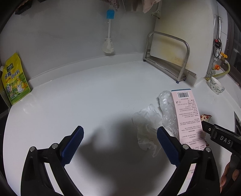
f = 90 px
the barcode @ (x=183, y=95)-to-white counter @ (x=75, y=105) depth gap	35 mm
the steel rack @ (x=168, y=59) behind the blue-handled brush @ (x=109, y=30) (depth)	45 mm
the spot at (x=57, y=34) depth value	193 mm
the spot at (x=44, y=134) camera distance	138 mm
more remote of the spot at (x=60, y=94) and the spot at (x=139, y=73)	the spot at (x=139, y=73)
